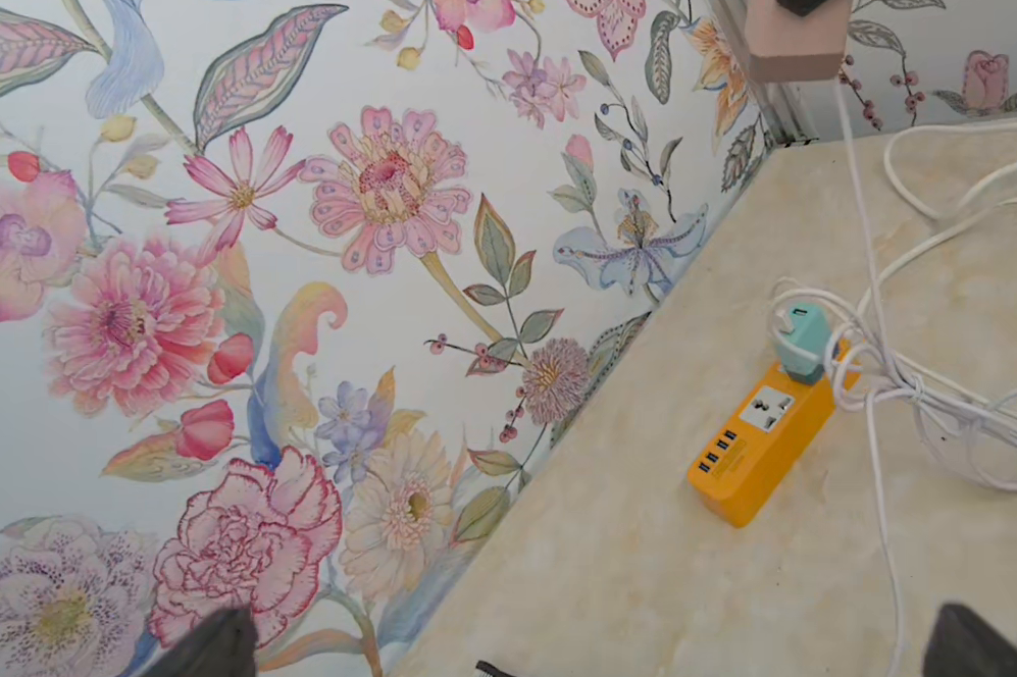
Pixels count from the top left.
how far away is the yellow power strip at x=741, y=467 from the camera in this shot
Close to 50.0 centimeters.
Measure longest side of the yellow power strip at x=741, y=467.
Around 11.5 centimeters long.
